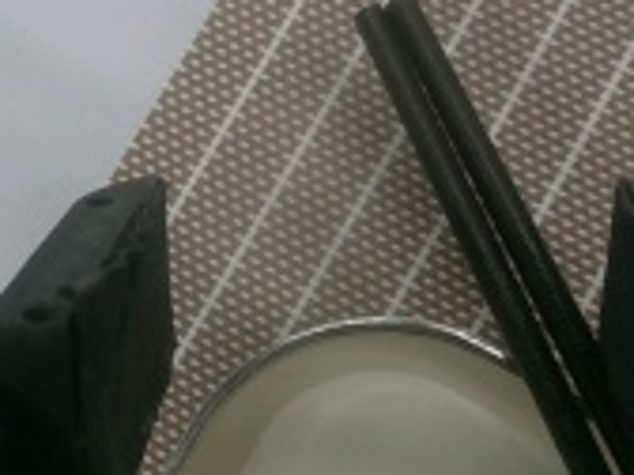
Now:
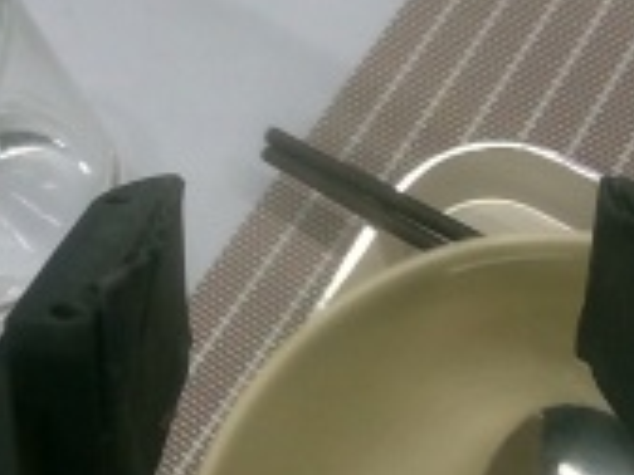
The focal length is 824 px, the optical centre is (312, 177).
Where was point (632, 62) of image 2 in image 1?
[615, 98]
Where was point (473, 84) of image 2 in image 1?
[348, 145]
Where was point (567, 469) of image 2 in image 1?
out of view
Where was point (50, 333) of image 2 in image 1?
on the gripper
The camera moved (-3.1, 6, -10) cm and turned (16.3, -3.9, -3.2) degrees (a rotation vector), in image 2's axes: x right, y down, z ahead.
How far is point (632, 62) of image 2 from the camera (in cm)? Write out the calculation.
Same point in image 1: (615, 98)
Lens distortion: small
Without the rotation = (615, 98) rotated by (-16.3, 3.9, 3.2) degrees = (684, 355)
Shift in y = 355 - 62 = 293 px
Pixels from centre = 355 - 177 = 178 px
Depth = (focal length × move down - pixels from centre × move ahead) / shift = (824 × 6 - 178 × (-10)) / 293 = (4944 - (-1780)) / 293 = 6724 / 293 = 22.9 cm
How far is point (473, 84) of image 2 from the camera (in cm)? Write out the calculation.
Same point in image 1: (348, 145)
Lens distortion: small
Without the rotation = (348, 145) rotated by (-16.3, 3.9, 3.2) degrees = (402, 388)
Shift in y = 388 - 84 = 304 px
Pixels from centre = 388 - 177 = 211 px
Depth = (focal length × move down - pixels from centre × move ahead) / shift = (824 × 6 - 211 × (-10)) / 304 = (4944 - (-2110)) / 304 = 7054 / 304 = 23.2 cm
